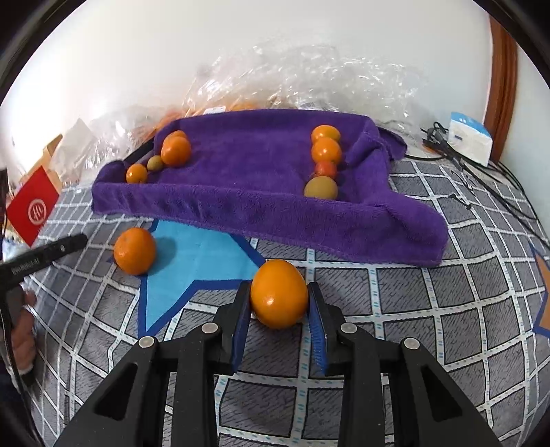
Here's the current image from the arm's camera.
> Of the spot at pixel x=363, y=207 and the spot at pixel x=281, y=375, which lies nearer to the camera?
the spot at pixel x=281, y=375
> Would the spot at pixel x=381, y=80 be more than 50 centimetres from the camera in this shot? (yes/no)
no
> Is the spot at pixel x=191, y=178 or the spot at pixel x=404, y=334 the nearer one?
the spot at pixel x=404, y=334
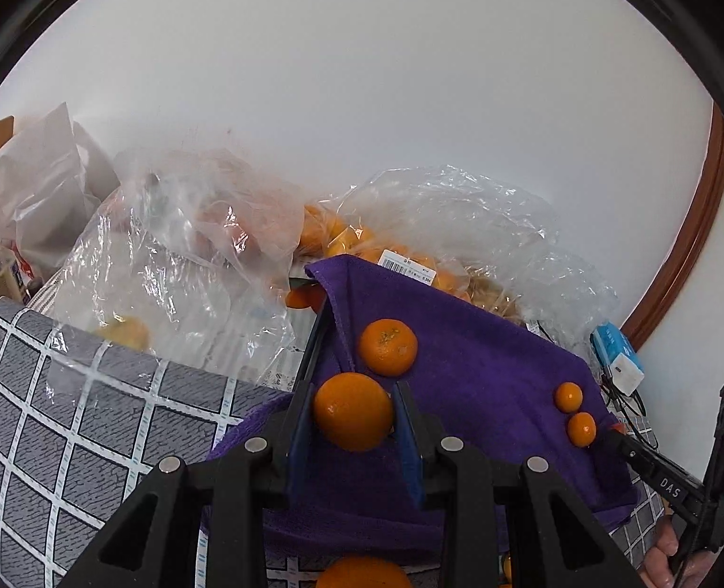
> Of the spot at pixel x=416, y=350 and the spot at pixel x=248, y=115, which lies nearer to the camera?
the spot at pixel x=416, y=350
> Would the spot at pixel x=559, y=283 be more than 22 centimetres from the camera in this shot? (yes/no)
yes
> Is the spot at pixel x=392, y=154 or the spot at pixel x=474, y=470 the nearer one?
the spot at pixel x=474, y=470
